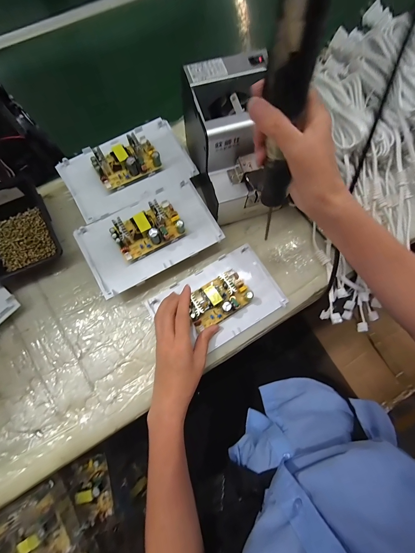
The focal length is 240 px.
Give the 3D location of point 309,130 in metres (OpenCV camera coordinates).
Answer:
(0.103, -0.147, 0.245)

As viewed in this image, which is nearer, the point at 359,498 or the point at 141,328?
the point at 359,498

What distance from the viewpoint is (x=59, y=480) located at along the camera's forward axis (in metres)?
0.386

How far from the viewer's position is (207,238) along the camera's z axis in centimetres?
37.4

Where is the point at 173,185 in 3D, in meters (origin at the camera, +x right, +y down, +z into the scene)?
(-0.055, -0.147, 0.392)

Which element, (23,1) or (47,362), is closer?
(47,362)

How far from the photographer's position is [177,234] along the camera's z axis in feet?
1.191

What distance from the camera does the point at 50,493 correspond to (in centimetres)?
36.7

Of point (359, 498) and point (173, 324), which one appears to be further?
point (173, 324)

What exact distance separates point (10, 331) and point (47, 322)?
0.180 ft

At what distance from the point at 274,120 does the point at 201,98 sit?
197mm

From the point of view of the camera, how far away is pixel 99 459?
16.30 inches

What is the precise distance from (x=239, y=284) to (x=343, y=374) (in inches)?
27.35

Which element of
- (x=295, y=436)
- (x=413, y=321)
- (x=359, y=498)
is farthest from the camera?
(x=295, y=436)

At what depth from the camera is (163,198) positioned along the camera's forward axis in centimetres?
38.7

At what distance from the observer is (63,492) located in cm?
38.2

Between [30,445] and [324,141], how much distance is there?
520 mm

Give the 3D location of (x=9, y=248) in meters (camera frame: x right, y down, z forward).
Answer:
(-0.319, -0.045, 0.390)

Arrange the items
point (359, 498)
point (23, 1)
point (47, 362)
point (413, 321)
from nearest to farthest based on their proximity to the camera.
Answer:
point (359, 498), point (413, 321), point (47, 362), point (23, 1)

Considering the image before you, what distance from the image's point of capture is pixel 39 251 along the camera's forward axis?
390mm

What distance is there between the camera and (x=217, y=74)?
1.074 feet

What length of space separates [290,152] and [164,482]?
0.404m

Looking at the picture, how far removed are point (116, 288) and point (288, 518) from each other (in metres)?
0.324
